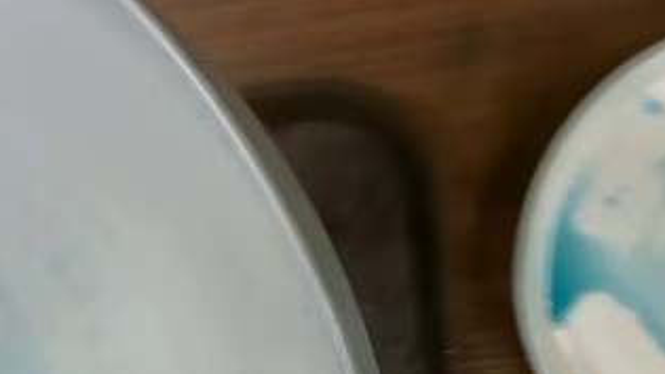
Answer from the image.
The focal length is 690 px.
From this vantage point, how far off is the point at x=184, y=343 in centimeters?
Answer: About 11.1 centimetres.
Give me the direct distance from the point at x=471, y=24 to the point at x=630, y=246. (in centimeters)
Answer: The distance is about 10.9 centimetres.
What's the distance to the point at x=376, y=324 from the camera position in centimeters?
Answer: It's 27.9 centimetres away.
